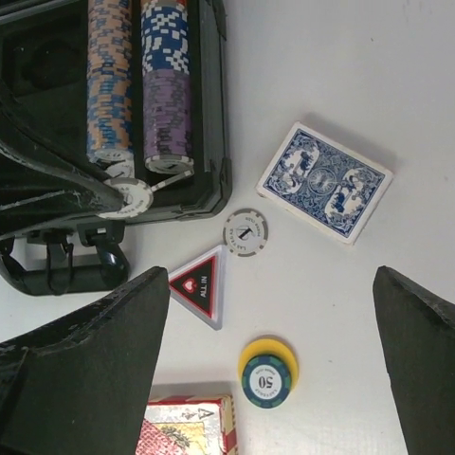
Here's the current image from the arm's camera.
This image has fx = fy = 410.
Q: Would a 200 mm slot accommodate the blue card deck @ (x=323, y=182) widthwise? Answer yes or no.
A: Yes
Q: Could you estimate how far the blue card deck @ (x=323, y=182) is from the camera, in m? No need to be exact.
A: Roughly 0.32 m
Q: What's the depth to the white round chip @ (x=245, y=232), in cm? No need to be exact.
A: Roughly 35 cm
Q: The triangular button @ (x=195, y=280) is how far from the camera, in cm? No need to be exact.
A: Roughly 35 cm
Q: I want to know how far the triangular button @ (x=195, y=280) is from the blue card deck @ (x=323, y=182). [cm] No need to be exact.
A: Roughly 14 cm
